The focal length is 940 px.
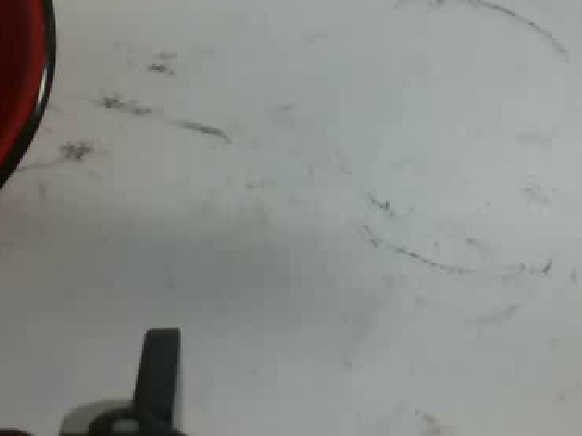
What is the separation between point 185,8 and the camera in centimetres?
33.5

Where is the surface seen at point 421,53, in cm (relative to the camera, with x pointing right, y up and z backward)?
(4.7, 6.0, -34.5)

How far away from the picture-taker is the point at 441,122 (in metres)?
0.339

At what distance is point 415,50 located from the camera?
0.345 metres

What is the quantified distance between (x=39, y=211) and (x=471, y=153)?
150 millimetres

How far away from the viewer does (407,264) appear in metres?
0.321

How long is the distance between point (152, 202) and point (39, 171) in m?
0.039

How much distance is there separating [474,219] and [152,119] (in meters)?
0.116

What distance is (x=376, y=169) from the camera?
0.329 meters

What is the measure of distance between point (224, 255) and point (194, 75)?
66 millimetres

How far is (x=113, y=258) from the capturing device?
12.03 inches

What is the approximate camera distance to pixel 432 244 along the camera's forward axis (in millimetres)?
325

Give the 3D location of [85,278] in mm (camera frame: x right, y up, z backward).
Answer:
(-66, -20, -302)

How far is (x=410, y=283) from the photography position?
32.0 cm

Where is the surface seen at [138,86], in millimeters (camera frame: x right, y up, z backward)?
(-53, 46, -324)

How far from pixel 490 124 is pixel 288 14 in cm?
8.2

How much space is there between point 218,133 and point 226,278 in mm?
51

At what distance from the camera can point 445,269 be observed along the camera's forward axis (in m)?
0.323
